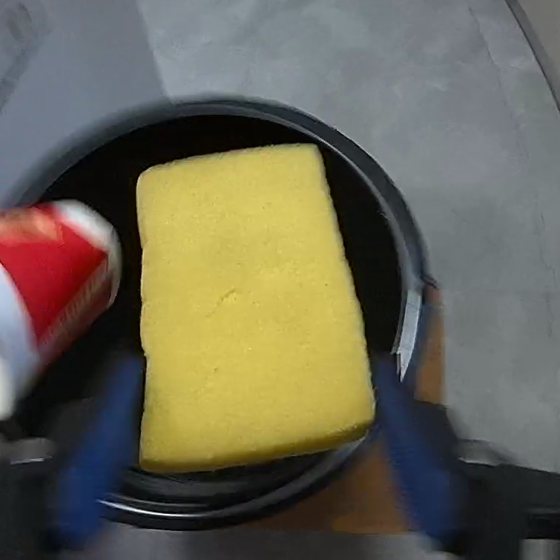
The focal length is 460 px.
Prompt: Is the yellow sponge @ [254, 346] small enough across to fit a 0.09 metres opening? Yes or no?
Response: yes

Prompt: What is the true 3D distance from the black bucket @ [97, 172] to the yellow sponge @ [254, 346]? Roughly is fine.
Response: about 0.22 metres

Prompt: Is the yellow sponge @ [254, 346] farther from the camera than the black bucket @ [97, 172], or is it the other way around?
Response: the black bucket

